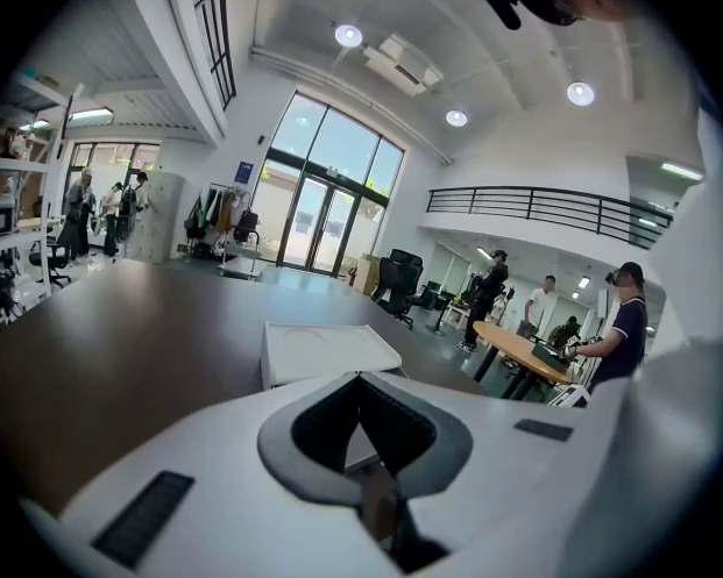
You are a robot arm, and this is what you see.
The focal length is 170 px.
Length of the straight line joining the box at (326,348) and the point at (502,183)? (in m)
I get 5.438 m.
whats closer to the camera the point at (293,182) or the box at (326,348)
The box at (326,348) is closer to the camera.
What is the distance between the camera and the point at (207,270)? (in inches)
It's 97.2 in away.
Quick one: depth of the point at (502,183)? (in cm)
It's 330.0 cm away.
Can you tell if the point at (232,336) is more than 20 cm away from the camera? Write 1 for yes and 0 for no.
1
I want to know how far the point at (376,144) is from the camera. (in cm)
Around 421.3 cm.
